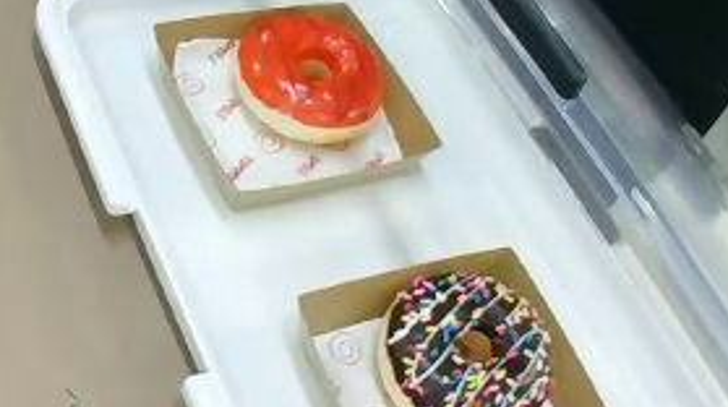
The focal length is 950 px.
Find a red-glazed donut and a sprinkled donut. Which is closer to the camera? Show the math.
Red-glazed donut: pixel (309, 79), depth ~ 56.6 cm
Sprinkled donut: pixel (465, 343), depth ~ 47.4 cm
Comparison: 47.4 < 56.6
Closer: sprinkled donut
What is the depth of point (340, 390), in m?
0.456
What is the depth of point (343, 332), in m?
0.476
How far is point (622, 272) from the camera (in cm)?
57.6
